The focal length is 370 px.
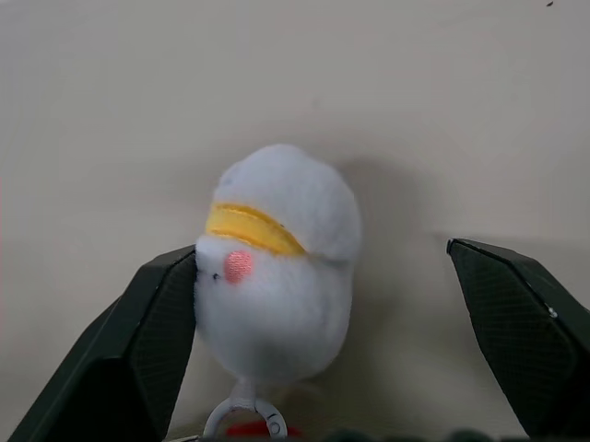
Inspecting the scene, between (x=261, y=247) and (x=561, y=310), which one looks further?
(x=261, y=247)

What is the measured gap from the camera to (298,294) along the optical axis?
0.278 feet

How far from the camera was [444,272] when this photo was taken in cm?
10.4

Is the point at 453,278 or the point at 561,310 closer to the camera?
the point at 561,310

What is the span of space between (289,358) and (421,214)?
6.0 cm

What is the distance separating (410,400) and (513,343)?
29 mm

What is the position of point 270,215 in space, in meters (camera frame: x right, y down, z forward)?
(-0.005, -0.001, 0.090)

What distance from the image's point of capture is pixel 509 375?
7.6 cm

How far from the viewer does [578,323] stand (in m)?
0.062

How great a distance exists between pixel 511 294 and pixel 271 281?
5.1cm

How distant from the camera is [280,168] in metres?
0.091

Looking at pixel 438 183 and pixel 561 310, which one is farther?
pixel 438 183

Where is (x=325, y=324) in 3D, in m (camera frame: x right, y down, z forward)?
(0.008, 0.024, 0.085)

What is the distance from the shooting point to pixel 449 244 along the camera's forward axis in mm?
104

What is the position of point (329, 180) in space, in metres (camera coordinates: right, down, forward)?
(0.010, -0.010, 0.091)

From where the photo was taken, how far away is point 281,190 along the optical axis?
3.61 inches

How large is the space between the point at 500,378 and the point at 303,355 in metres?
0.044

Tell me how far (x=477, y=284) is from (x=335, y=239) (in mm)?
36

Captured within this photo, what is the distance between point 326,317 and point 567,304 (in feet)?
0.155

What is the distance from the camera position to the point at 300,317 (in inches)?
3.25

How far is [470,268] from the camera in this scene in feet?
0.302
